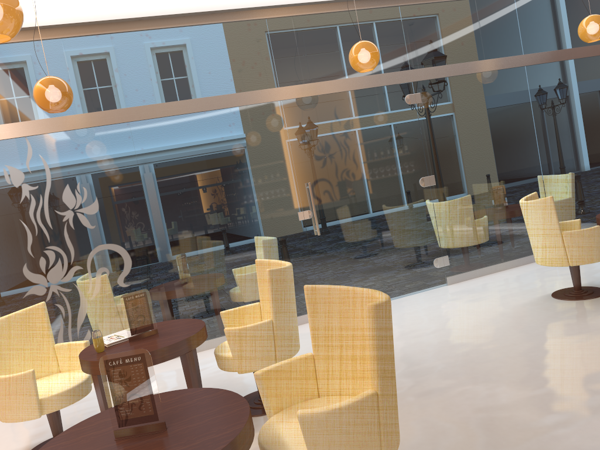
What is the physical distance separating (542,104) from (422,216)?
2.26m

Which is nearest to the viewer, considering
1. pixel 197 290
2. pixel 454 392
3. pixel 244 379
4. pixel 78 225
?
pixel 454 392

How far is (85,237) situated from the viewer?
17.1 ft

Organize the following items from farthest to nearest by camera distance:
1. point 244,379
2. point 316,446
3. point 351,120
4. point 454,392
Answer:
1. point 351,120
2. point 244,379
3. point 454,392
4. point 316,446

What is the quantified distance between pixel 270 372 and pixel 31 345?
94.1 inches

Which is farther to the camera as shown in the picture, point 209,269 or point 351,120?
point 351,120

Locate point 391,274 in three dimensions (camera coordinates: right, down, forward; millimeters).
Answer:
(1079, 587, 6156)

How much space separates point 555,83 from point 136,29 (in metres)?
5.22

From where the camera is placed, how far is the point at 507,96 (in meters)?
6.58

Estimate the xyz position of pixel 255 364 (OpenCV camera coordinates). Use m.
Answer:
(-0.30, 0.94, 3.51)

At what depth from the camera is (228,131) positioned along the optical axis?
220 inches

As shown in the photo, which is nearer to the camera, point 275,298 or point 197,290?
point 275,298

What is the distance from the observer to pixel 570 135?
6860 millimetres

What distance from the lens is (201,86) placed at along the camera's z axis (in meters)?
5.51

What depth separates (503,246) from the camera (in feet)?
21.6

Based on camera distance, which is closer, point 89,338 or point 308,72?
point 89,338

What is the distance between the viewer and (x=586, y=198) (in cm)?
695

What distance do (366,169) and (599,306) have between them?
9.00ft

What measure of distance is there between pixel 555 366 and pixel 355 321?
6.06 feet

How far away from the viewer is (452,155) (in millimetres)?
6368

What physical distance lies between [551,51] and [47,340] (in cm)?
667

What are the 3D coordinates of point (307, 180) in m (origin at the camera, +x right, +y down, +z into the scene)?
(0.09, -0.50, 5.85)

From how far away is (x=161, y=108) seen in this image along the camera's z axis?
5.38m
